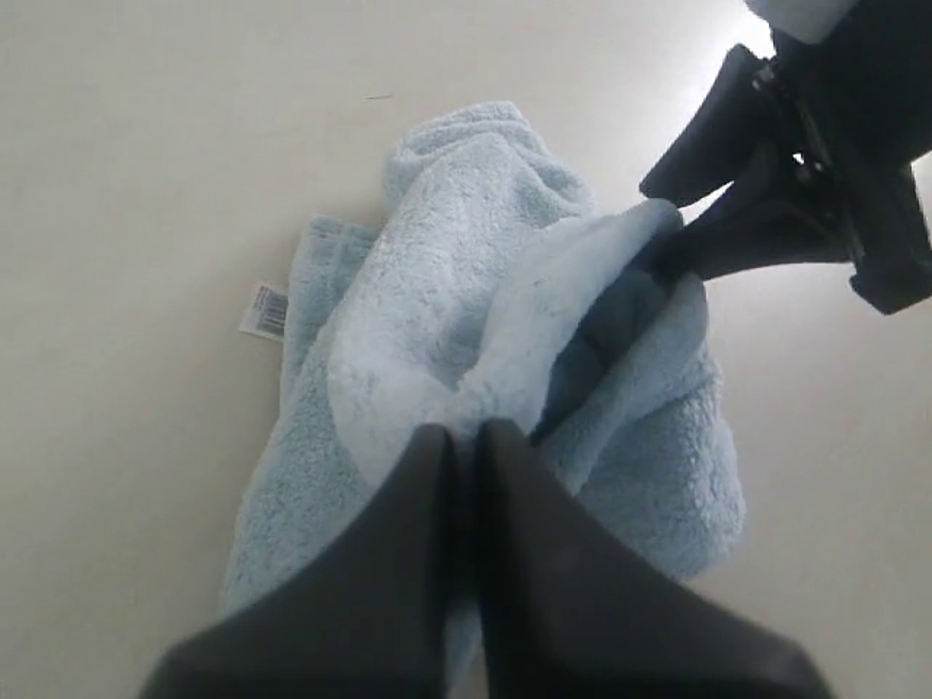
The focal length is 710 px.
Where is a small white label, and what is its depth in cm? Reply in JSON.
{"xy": [264, 319], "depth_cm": 33.1}
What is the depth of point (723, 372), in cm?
40.7
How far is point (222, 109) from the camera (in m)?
0.402
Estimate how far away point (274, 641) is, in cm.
5.6
